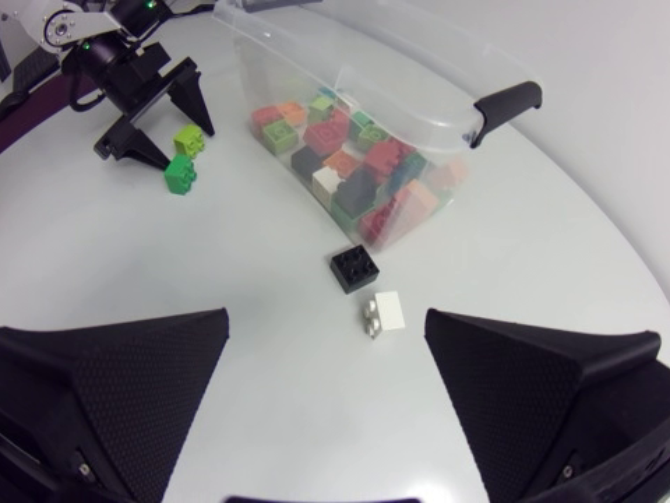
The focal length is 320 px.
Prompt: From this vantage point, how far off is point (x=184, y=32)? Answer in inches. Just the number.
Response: 22.4

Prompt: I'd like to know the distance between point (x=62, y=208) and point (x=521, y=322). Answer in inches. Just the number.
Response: 21.8

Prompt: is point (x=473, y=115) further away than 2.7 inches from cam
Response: yes

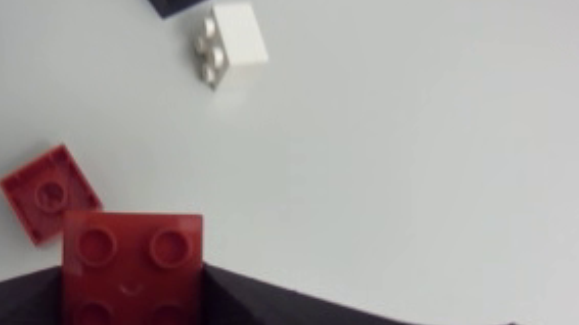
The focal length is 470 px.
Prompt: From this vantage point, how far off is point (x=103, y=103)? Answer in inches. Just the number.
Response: 8.0

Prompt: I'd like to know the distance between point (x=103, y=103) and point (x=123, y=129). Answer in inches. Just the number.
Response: 0.6

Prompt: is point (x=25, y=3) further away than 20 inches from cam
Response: no

